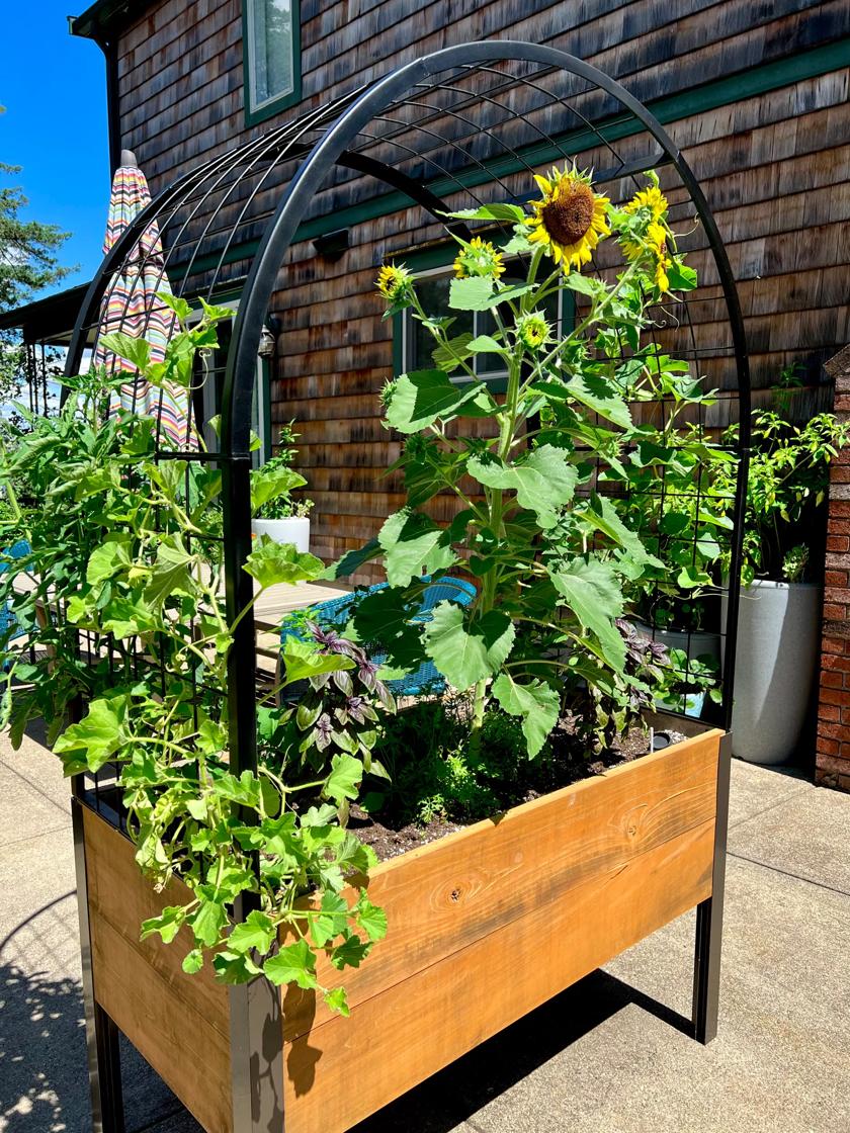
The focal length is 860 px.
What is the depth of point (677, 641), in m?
3.45
